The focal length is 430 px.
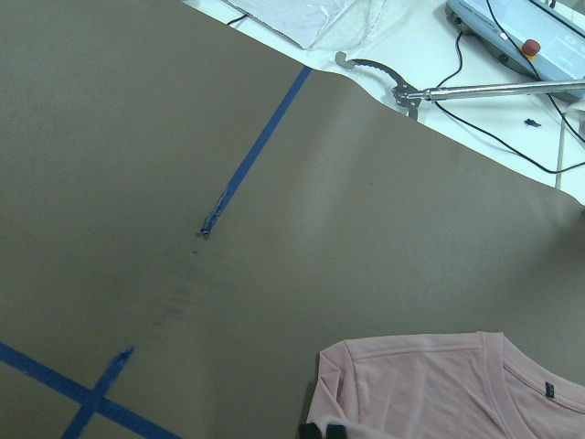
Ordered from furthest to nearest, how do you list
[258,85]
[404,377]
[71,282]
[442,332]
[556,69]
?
[556,69] → [258,85] → [442,332] → [404,377] → [71,282]

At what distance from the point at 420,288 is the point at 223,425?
210 mm

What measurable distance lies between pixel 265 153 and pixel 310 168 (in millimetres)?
48

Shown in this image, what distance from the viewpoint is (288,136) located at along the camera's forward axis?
44.4cm

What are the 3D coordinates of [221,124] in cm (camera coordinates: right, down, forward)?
(-7.2, -9.8, 43.1)

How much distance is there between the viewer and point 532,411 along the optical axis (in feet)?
1.195

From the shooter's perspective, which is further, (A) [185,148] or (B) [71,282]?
(A) [185,148]

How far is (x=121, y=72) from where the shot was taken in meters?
0.432

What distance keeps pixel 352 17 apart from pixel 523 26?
0.338 m

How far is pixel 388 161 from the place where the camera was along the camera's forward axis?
460 millimetres

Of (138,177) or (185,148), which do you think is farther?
(185,148)

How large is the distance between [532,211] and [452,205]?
10.2cm

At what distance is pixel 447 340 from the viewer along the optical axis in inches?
14.82

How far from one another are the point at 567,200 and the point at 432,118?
244mm

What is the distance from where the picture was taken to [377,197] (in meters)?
0.434

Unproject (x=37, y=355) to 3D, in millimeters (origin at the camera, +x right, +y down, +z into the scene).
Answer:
(-179, 93, 297)

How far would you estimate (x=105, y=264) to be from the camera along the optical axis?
33.8cm

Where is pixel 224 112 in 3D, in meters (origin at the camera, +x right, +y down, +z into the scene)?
(-0.071, -0.114, 0.439)

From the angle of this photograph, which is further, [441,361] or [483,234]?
[483,234]

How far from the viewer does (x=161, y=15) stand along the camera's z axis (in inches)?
19.02

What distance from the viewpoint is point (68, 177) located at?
1.197ft

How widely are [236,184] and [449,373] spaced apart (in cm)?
25.2

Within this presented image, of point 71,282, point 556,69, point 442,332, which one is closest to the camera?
point 71,282
